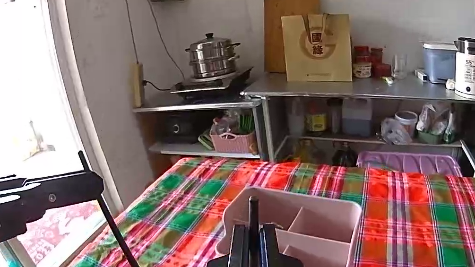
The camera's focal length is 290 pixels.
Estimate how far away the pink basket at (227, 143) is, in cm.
147.0
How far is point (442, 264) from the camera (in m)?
0.344
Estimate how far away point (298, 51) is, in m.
1.256
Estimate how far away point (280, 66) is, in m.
1.538
